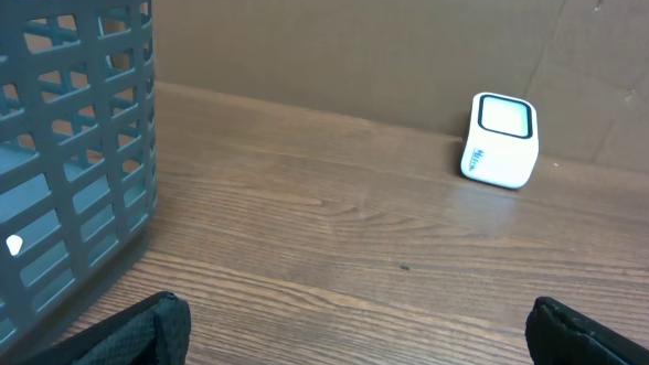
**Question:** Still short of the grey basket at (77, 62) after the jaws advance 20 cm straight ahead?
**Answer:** No.

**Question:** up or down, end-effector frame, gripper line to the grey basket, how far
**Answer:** To bring the jaws onto the grey basket vertically in the wrist view, the gripper should travel 5.0 cm up.

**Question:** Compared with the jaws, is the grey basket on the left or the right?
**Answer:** Relative to the end effector, the grey basket falls on the left.

